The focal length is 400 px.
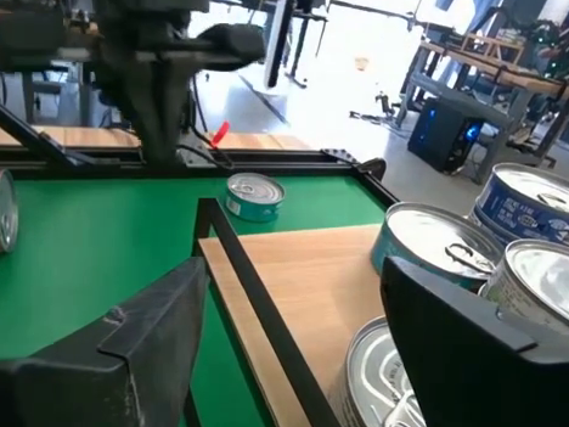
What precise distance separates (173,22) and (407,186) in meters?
2.91

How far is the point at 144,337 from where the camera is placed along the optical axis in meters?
0.06

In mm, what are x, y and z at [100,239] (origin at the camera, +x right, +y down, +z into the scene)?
(-217, 30, 455)

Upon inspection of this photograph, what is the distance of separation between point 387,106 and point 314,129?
1.17m

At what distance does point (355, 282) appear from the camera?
0.873ft

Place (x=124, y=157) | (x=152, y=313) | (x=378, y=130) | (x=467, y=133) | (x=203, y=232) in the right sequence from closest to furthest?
(x=152, y=313) → (x=203, y=232) → (x=124, y=157) → (x=467, y=133) → (x=378, y=130)

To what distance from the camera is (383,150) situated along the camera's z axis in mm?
3534

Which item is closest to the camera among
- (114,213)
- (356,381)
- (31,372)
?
(31,372)

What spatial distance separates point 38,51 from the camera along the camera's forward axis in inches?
8.70

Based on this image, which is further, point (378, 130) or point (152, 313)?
point (378, 130)

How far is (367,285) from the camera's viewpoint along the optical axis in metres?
0.27

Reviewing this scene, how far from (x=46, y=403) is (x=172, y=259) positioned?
1.427ft

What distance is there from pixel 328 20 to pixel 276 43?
3.238 feet

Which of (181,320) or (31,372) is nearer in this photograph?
(31,372)

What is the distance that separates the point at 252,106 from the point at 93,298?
347.3 centimetres

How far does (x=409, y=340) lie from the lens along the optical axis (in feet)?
0.31

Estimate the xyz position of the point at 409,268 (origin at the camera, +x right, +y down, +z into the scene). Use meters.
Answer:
(0.030, 0.013, 0.099)

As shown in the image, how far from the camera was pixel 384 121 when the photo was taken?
13.683 ft

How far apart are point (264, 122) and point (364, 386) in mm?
3357

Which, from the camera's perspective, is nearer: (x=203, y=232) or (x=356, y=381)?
(x=356, y=381)

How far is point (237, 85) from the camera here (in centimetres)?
414.8

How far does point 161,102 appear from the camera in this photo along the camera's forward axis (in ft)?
0.92

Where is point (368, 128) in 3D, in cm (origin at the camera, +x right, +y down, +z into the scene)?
(83.3, -84.6, 397.4)
